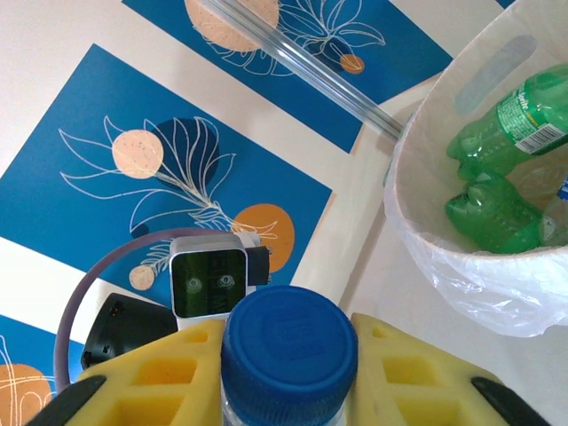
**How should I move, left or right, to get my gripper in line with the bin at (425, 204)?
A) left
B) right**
B

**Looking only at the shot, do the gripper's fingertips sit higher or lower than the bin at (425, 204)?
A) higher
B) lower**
B

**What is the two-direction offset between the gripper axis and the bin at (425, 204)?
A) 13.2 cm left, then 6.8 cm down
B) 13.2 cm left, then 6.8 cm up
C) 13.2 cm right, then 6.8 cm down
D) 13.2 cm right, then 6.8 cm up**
C

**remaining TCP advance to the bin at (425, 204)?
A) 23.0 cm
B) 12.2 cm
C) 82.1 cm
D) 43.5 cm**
A

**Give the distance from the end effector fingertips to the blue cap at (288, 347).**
2.0 cm

